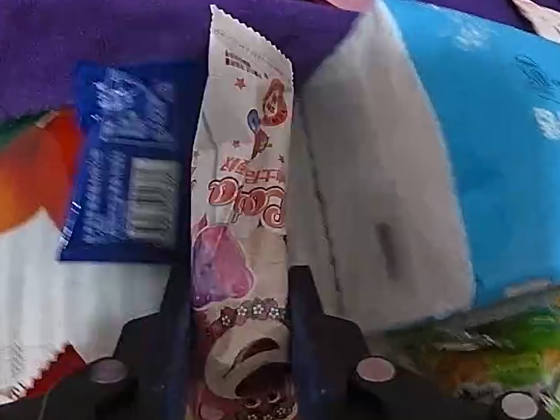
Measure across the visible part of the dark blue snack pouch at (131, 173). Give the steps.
Actual size ≈ 5.5 cm
Edge pixels: (124, 261), (141, 64)
Size in the image = √((141 − 124)² + (261 − 64)²) = 198 px
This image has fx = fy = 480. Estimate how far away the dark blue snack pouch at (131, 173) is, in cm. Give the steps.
Depth = focal length × actual size / size in the image = 480 × 5.5 / 198 = 13.3 cm
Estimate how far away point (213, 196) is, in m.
0.110
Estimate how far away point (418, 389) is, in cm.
7.1
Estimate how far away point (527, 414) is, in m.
0.061
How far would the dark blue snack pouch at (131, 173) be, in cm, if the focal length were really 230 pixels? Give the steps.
Depth = focal length × actual size / size in the image = 230 × 5.5 / 198 = 6.4 cm
